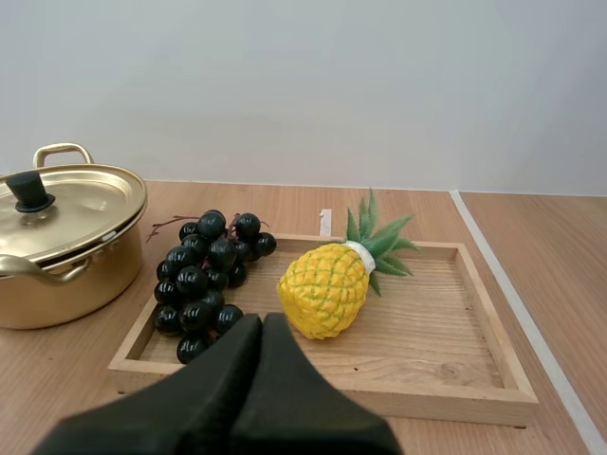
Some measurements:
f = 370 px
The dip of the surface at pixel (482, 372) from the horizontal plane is 1 deg.
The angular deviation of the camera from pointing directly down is 57 deg.
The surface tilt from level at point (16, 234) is 4 deg.
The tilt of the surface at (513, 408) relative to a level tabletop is 85 deg.
